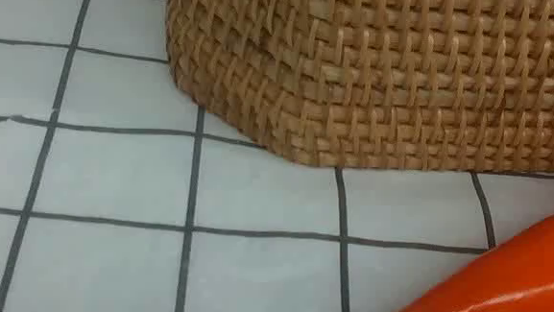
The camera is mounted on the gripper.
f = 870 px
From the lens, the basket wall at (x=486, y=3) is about 25.8 cm away.
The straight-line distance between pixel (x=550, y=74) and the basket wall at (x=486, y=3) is 3.8 cm.
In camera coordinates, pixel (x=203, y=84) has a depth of 30.4 cm.
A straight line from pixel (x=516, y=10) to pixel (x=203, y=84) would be 10.8 cm long.
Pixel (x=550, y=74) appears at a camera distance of 27.8 cm.
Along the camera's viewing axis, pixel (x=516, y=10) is 26.1 cm out.
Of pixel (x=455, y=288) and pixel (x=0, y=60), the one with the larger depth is pixel (x=0, y=60).
